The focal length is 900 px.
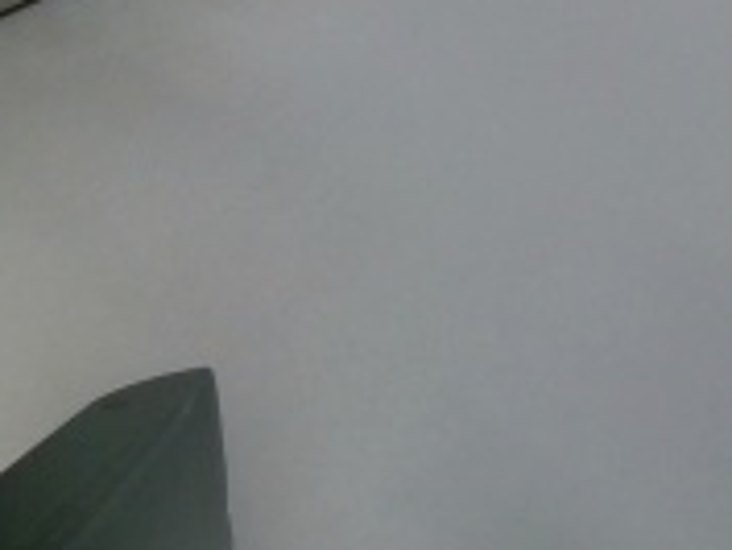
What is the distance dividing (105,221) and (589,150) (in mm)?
128

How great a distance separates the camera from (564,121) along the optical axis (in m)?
0.238

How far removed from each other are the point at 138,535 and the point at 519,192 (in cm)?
15.9

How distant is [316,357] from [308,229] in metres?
0.044

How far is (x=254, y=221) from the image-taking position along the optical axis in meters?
0.238

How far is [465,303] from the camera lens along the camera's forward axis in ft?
0.653

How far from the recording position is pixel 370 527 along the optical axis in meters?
0.165

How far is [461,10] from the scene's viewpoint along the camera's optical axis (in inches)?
11.51

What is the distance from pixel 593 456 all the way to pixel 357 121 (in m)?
0.132

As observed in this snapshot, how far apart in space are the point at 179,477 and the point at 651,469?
0.098 metres

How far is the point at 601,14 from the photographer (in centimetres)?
27.2

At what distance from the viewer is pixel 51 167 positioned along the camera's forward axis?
0.280 m

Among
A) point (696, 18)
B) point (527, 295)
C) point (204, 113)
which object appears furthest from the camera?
point (204, 113)

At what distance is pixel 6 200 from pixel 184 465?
0.204 m

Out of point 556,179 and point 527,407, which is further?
point 556,179

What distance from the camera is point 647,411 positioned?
0.544 feet

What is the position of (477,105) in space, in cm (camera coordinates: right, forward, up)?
(3.2, 25.2, 4.7)

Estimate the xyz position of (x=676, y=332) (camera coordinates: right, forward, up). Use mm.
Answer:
(64, 177, -12)

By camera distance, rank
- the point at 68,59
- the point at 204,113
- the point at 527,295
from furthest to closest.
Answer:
the point at 68,59 > the point at 204,113 > the point at 527,295

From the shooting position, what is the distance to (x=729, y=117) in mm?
222

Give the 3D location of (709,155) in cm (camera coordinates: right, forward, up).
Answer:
(8.5, 21.4, 3.0)

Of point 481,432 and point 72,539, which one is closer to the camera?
point 72,539

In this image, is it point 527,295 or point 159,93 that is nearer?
point 527,295
